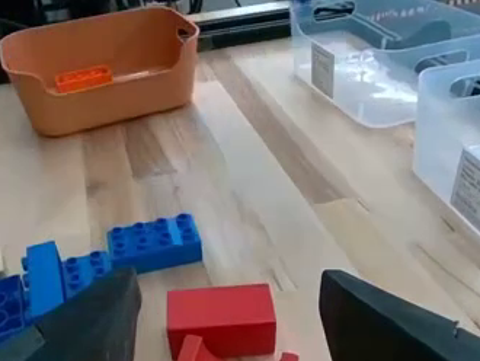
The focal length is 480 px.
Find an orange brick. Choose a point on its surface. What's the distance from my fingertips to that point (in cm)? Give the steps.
Where the fingertips would meet: pixel (239, 290), depth ≈ 10.9 cm
Orange brick: pixel (83, 76), depth ≈ 56.9 cm
Forward = object depth - fingertip depth = 56.9 - 10.9 = 46.0 cm
Right of the fingertips ≈ -14.2 cm
Down from the fingertips ≈ -17.7 cm
Distance = √(forward² + right² + down²) = √(46.0² + (-14.2)² + (-17.7)²) = 51.3 cm
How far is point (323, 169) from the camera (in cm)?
42.1
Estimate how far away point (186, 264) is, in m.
0.340
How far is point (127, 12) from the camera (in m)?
0.577
